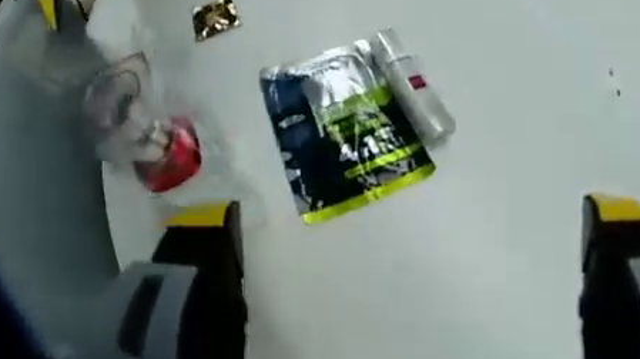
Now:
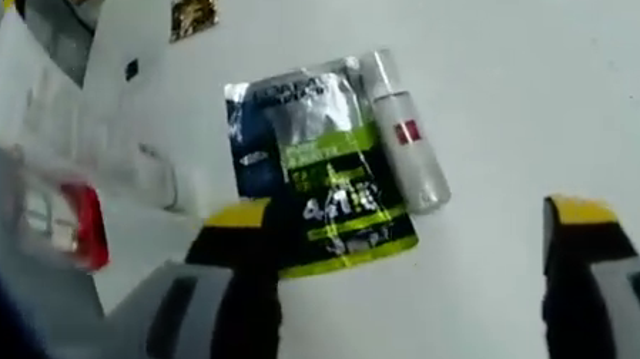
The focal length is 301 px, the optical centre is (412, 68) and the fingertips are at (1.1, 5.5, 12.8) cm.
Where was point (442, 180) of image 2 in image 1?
[446, 115]
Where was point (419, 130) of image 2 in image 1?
[424, 80]
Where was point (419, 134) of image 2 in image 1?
[424, 83]
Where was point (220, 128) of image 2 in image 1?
[257, 102]
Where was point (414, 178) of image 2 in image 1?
[426, 114]
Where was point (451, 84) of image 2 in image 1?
[440, 55]
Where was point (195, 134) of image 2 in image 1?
[234, 109]
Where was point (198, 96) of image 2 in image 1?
[232, 79]
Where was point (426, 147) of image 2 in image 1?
[430, 93]
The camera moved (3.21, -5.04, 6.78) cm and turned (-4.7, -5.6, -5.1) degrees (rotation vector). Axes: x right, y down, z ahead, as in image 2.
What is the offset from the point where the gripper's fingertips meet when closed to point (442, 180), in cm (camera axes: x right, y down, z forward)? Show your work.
Same point in image 1: (446, 115)
Lens distortion: too large to triangulate
Depth ≈ 18.3 cm
Right of the camera ≈ 1.9 cm
Down from the camera ≈ 7.2 cm
From the fingertips = (right, down, depth) − fingertips = (1.9, 7.2, 18.3) − (1.1, 5.5, 12.8) = (0.8, 1.7, 5.5) cm
Between the fingers? no
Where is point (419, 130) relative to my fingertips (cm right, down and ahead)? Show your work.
Same point in image 1: (424, 80)
Lens distortion: small
Corrected for the turn = (424, 80) rotated by (4.7, 5.6, 5.1) degrees = (454, 58)
Parallax in y = 58 − 130 = -72 px
Pixels from centre = 58 − 68 = -10 px
Depth = (focal length × move down − pixels from centre × move ahead) ÷ parallax = (301 × (-5.04) − (-10) × 6.78) ÷ (-72) = (-1517.04 − (-67.8)) ÷ (-72) = -1449.24 ÷ (-72) = 20.1 cm
Right of the camera = (x − centre x) × depth ÷ focal length = (419 − 412) × 20.1 ÷ 301 = 0.5 cm
Down from the camera = (y − centre y) × depth ÷ focal length = (130 − 68) × 20.1 ÷ 301 = 4.1 cm
From the fingertips = (right, down, depth) − fingertips = (0.5, 4.1, 20.1) − (1.1, 5.5, 12.8) = (-0.6, -1.4, 7.3) cm
Between the fingers? no
